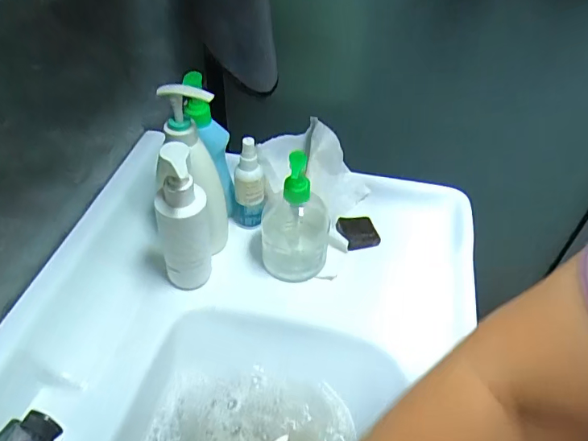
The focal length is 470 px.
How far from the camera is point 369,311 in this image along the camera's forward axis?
810 mm

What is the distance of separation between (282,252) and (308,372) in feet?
0.482

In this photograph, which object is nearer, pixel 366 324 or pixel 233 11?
pixel 233 11

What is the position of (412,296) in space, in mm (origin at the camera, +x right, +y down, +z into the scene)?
(197, 127, 781)

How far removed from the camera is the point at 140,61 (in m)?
0.661

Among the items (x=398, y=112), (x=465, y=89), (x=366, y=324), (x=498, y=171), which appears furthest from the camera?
(x=498, y=171)

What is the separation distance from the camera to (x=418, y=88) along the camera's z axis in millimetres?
1050

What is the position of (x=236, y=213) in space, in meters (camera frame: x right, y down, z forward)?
(-0.082, -0.010, 0.664)

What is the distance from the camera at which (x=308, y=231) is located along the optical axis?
59.1 centimetres

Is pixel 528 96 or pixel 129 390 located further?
pixel 528 96

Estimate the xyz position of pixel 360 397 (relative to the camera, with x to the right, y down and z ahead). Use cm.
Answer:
(7.7, 20.4, 53.8)

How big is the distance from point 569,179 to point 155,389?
3.706 ft

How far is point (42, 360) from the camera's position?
48.2 centimetres

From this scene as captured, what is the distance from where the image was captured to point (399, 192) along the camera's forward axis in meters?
0.690

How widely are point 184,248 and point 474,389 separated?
1.117 ft

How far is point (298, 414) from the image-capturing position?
536 mm

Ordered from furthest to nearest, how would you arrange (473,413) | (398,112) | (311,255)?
(398,112)
(311,255)
(473,413)

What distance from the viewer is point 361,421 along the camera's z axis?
531 mm

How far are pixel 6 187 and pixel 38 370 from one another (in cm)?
18.8

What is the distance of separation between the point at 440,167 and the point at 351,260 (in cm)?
80.4

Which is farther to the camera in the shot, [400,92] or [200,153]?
[400,92]

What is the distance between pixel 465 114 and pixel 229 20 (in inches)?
28.90

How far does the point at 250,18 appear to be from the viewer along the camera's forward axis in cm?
60.3
